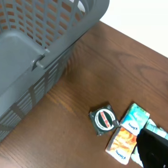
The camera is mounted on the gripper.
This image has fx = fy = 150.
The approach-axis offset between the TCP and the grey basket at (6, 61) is 35.1 centimetres.
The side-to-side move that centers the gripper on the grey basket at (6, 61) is 16.4 centimetres left.
